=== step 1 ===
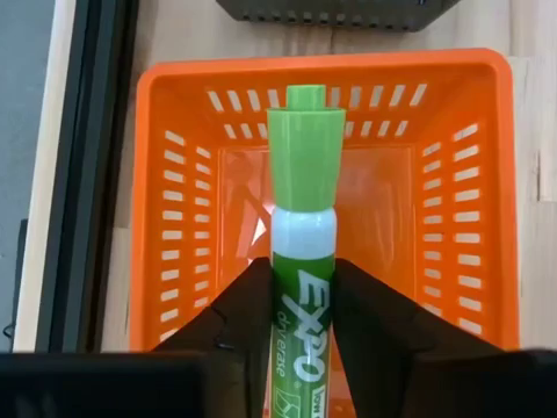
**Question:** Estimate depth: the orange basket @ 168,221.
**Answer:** 13.1 cm.

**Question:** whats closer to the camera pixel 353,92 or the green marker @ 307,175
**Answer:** The green marker @ 307,175.

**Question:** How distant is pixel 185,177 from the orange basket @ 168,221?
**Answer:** 2.0 cm.

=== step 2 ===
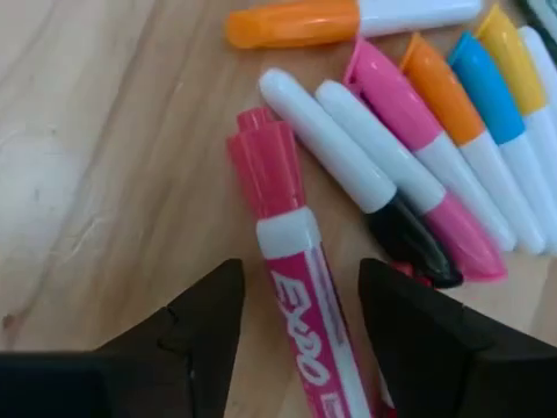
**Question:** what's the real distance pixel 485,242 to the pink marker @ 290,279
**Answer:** 6.8 cm.

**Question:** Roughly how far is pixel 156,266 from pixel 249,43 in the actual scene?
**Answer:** 6.5 cm.

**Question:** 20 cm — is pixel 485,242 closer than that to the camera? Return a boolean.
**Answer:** True

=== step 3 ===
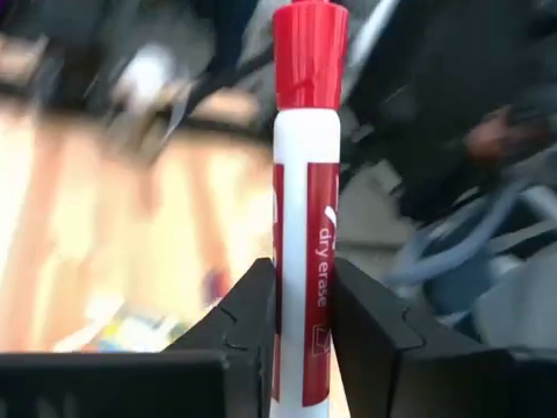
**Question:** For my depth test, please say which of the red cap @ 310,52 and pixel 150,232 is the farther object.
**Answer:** Pixel 150,232.

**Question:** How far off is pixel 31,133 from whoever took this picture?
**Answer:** 54.1 cm.

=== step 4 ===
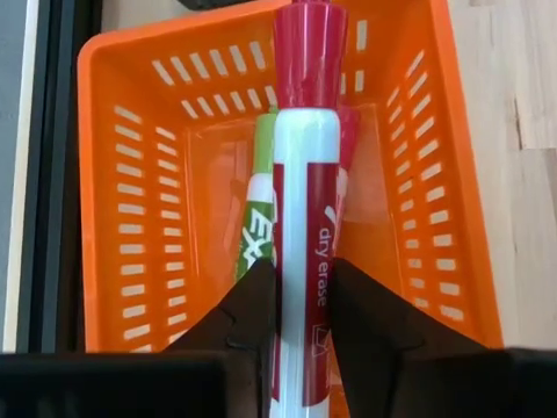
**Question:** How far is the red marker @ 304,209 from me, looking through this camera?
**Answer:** 8.7 cm.

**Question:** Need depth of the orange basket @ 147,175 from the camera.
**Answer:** 14.2 cm.

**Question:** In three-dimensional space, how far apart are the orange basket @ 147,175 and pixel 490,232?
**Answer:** 13.4 cm.

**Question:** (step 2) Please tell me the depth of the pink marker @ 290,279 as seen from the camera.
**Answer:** 9.7 cm.

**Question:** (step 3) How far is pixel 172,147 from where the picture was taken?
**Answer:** 64.7 cm.

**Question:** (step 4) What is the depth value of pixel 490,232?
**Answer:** 14.7 cm.

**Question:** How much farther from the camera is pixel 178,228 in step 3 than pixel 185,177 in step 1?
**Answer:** 37.7 cm.

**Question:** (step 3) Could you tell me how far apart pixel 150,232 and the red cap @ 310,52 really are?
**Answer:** 44.9 cm.

